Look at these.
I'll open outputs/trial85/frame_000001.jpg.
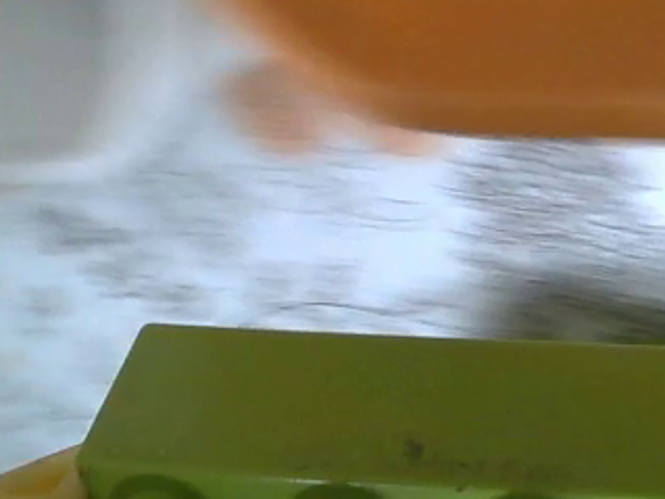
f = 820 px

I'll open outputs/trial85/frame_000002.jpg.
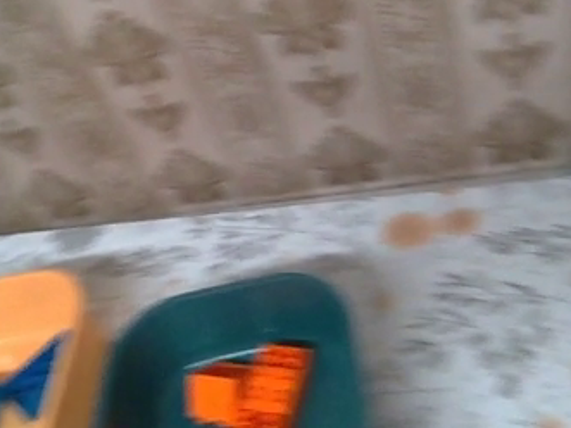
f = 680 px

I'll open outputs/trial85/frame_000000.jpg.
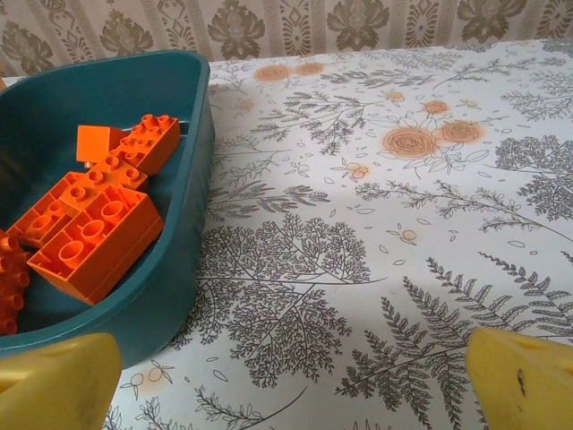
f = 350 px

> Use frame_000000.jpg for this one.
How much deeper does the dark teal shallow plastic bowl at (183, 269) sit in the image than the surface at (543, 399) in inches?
3.9 inches.
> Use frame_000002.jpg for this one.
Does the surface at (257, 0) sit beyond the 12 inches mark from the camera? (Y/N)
Y.
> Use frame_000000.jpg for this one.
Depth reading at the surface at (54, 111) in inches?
11.4 inches.
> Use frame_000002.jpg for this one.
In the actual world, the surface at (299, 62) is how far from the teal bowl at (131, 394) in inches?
10.4 inches.
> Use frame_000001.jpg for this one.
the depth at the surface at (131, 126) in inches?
10.5 inches.
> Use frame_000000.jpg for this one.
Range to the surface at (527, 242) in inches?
7.8 inches.
